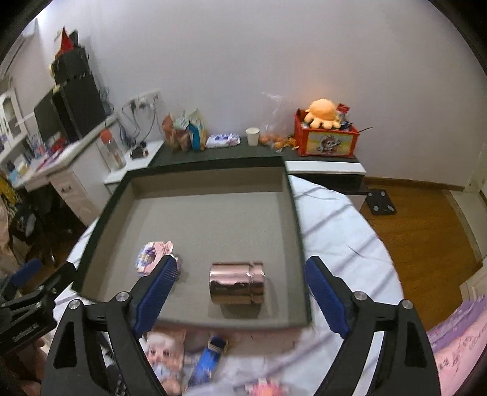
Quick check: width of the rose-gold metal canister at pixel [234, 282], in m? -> 0.048 meters
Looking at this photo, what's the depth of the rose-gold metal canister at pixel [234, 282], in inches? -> 6.1 inches
